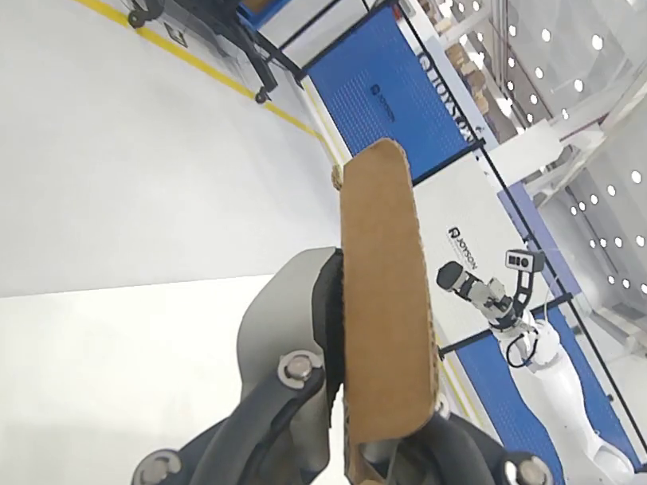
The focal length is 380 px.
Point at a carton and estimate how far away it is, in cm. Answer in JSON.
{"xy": [380, 252], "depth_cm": 10.7}
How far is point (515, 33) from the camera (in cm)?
561.5
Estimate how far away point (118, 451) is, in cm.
26.3
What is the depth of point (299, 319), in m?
0.097
